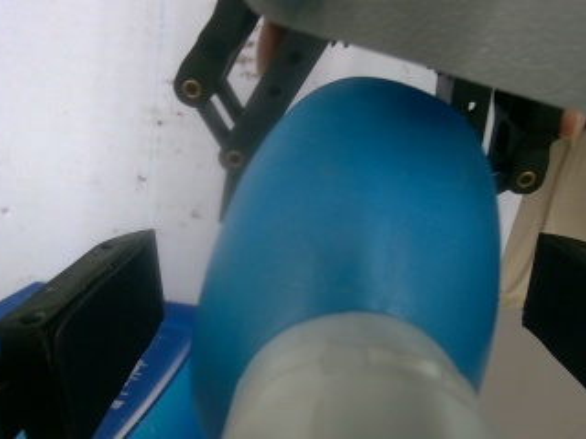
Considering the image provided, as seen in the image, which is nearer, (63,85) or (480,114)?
(480,114)

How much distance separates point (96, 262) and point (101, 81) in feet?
0.884

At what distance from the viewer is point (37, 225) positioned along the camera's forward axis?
0.331 meters

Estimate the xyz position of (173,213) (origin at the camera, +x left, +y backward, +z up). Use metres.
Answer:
(0.098, -0.326, 0.005)

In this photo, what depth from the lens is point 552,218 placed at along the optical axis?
41.1 centimetres

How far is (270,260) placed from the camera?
0.076 m

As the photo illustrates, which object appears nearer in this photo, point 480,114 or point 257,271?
point 257,271

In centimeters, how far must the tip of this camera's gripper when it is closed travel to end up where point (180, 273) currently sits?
25.3

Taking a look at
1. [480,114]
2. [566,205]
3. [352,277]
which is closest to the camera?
[352,277]

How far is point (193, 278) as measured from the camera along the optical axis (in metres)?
0.341

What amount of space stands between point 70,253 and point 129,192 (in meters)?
0.075

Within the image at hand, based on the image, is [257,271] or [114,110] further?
[114,110]

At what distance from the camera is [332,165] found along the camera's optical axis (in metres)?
0.077

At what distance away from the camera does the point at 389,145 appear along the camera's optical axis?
0.078m

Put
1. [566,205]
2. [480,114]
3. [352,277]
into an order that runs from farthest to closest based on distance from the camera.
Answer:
[566,205]
[480,114]
[352,277]

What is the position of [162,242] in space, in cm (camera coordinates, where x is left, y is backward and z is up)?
(10.9, -33.3, -1.9)

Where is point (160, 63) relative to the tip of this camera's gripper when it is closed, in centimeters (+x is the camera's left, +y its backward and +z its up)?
(11.1, -18.4, 12.4)

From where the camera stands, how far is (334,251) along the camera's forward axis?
0.072 metres

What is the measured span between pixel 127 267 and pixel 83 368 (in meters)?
0.021

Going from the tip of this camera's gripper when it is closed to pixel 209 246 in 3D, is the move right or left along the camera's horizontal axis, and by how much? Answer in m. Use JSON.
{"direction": "left", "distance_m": 0.082}

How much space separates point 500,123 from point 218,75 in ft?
0.269

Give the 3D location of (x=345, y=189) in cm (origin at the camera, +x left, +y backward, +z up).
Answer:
(-1.0, -7.4, 0.6)

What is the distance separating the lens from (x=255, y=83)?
0.984ft

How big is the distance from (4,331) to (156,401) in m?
0.194

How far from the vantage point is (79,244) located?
0.334 metres

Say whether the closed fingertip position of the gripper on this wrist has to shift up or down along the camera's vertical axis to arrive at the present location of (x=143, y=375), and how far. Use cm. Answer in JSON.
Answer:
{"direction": "down", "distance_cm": 8.9}
